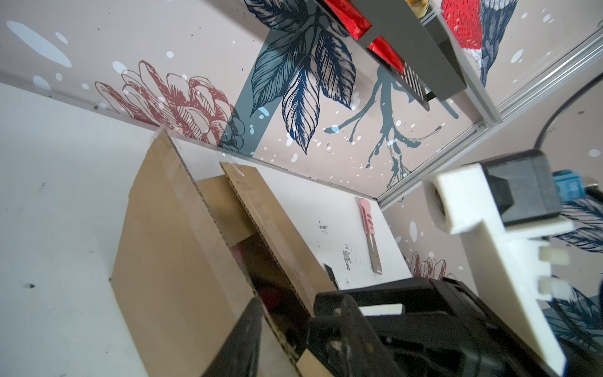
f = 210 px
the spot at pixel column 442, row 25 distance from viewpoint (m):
0.36
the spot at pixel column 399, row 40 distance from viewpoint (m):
0.26
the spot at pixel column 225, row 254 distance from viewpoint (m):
0.11
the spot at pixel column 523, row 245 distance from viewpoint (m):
0.10
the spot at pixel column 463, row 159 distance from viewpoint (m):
0.68
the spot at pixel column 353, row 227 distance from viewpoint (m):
0.62
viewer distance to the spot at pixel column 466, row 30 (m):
0.44
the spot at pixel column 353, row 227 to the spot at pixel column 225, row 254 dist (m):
0.55
